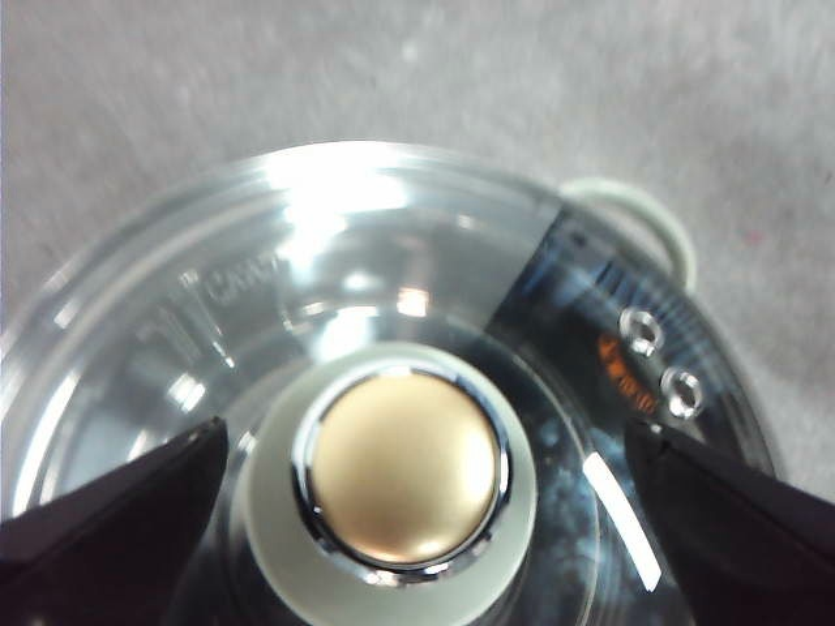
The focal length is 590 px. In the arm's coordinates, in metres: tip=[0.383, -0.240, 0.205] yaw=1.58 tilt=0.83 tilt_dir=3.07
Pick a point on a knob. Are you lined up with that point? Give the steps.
Knob: at (407, 463)
Where the gripper would land if it went straight down: (426, 433)
Error right in the image ≈ -0.005 m
Error up in the image ≈ -0.008 m
Image right, in the arm's axes = (cos(yaw), sin(yaw)) = (cos(1.58), sin(1.58)) = (-0.009, 1.000)
Image up, in the arm's axes = (-sin(yaw), cos(yaw)) = (-1.000, -0.009)
Move = error right × image right + error up × image up = -0.005 × (-0.009, 1.000) + (-0.008) × (-1.000, -0.009) = (0.008, -0.005) m
New position = tip + move = (0.383, -0.240) + (0.008, -0.005) = (0.391, -0.245) m
Distance to move = √(0.008² + (-0.005)²) = 0.009 m
Lined up (within 0.02 m)? 0.009 < 0.02, so yes
